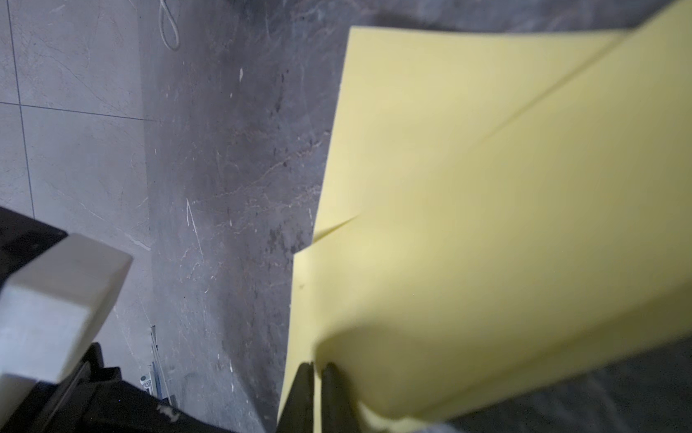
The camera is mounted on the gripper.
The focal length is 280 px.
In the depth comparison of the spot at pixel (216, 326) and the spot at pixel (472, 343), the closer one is the spot at pixel (472, 343).
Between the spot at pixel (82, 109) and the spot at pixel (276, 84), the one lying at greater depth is the spot at pixel (82, 109).
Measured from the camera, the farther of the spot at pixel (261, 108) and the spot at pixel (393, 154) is the spot at pixel (261, 108).
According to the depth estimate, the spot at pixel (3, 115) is 41.2 centimeters from the camera.
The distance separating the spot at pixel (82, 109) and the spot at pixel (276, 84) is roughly 60.9 centimeters.
